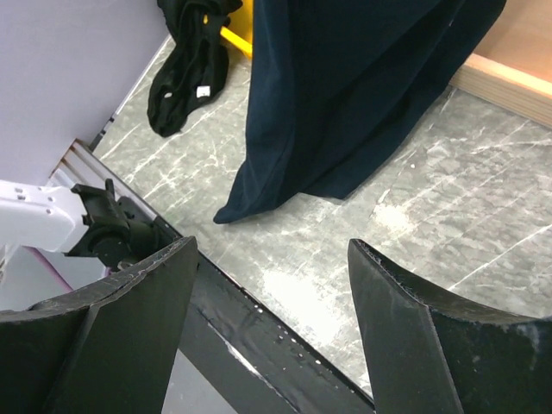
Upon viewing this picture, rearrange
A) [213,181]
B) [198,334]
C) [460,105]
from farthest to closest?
[213,181] > [198,334] > [460,105]

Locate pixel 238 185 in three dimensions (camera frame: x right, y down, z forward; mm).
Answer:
(-62, -28, 482)

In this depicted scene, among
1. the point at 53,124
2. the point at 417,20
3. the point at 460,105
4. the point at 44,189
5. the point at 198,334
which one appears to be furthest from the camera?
the point at 53,124

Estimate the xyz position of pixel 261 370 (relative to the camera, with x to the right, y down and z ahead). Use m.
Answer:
(-0.026, 0.208, 0.424)

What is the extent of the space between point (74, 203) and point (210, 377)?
27.8 centimetres

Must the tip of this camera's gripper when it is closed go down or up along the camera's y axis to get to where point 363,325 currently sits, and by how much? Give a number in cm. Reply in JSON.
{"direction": "down", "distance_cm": 2.5}

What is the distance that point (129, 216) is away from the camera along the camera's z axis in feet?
1.799

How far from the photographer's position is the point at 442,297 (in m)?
0.084

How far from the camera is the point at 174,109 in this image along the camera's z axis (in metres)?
0.567

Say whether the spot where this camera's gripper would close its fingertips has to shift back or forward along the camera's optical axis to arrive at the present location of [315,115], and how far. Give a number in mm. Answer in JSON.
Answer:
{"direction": "forward", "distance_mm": 228}

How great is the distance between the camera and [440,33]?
34.8 centimetres

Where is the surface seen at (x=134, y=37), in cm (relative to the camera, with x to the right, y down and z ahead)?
(-28.2, -32.0, 64.2)

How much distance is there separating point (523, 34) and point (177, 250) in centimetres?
48.9

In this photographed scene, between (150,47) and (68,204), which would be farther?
(150,47)

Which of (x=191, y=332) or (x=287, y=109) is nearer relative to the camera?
(x=287, y=109)

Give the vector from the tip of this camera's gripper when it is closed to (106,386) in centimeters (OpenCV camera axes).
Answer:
(-3.5, 2.3, -7.3)

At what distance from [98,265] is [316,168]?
0.409m

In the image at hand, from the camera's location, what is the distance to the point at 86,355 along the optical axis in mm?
68

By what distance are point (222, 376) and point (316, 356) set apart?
0.421ft

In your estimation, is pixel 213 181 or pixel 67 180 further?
pixel 67 180

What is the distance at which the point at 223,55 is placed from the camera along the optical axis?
551mm

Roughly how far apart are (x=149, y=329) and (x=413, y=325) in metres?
0.074

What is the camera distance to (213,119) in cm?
55.4

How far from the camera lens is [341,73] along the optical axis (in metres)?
0.347

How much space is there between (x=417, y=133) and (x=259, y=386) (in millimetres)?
375

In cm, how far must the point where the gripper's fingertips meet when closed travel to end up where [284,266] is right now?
30.8

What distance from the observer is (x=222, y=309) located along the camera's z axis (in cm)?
46.4
